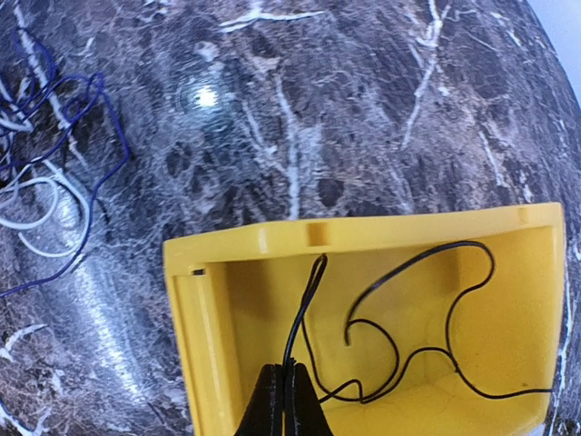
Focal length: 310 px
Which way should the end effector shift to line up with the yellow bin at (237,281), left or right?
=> Pretty sure it's left.
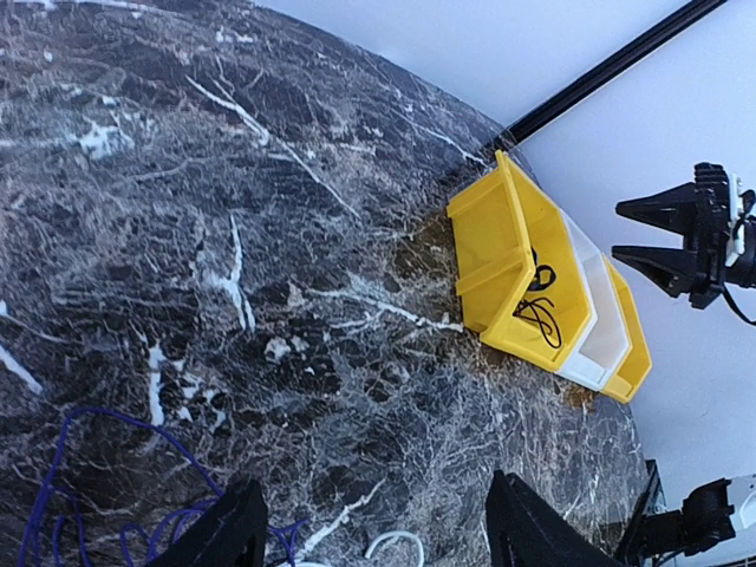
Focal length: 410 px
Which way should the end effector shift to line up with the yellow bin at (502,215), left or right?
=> Pretty sure it's right.
